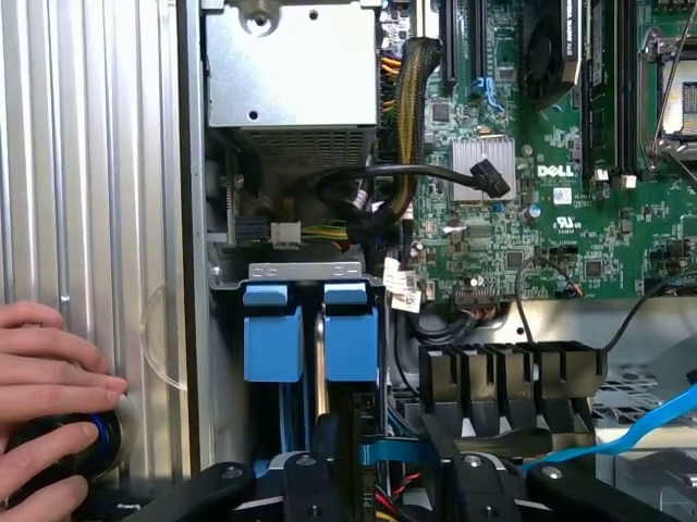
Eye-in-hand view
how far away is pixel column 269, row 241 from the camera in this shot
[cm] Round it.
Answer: That's 22cm.
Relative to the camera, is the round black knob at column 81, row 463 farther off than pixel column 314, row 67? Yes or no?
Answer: yes
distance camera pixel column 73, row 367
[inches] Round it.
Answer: Looks like 12in.
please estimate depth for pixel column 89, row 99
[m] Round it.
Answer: It's about 0.33m away.
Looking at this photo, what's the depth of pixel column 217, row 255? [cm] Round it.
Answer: About 18cm.
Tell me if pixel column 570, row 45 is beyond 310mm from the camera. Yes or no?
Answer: no
